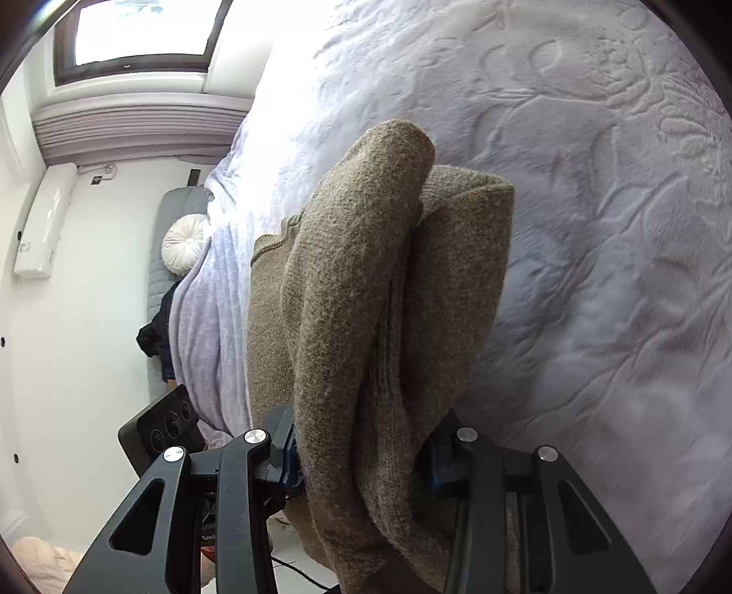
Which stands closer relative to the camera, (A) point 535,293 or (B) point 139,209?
(A) point 535,293

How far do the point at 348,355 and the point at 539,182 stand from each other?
124 millimetres

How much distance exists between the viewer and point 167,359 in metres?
1.08

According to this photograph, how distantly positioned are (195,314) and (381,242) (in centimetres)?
115.8

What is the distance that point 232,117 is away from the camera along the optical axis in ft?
4.47

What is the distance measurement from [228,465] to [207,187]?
5.158 feet

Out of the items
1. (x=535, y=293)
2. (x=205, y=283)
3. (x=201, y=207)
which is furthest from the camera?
(x=201, y=207)

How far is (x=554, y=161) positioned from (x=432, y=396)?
0.12 meters

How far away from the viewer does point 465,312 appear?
0.08m

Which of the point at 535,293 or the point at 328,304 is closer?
the point at 328,304

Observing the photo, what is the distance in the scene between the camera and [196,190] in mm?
1484

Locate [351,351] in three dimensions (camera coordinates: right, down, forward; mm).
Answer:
(-2, 10, 71)

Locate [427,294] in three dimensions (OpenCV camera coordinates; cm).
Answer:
(1.9, -0.4, 7.9)

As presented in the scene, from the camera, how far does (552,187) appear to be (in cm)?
10.3

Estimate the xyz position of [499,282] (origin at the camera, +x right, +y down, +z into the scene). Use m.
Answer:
(0.041, -0.008, 0.076)

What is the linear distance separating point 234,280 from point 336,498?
0.99 m

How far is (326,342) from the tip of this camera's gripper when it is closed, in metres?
0.07

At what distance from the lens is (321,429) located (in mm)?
73

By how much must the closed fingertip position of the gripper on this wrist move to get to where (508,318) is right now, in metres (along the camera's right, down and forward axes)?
(0.074, -0.032, 0.001)

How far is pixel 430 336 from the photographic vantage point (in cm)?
8.0

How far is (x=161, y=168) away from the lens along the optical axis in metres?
1.52

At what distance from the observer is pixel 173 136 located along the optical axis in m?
1.35

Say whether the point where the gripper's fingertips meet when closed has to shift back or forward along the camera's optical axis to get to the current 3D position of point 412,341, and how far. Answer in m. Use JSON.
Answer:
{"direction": "back", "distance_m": 0.047}

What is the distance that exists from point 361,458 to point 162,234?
181.6 centimetres

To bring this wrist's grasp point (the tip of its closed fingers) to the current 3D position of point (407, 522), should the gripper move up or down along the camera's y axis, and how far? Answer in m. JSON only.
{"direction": "down", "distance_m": 0.029}

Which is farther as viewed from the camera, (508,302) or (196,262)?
(196,262)

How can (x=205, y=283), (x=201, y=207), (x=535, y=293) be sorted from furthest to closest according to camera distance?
1. (x=201, y=207)
2. (x=205, y=283)
3. (x=535, y=293)
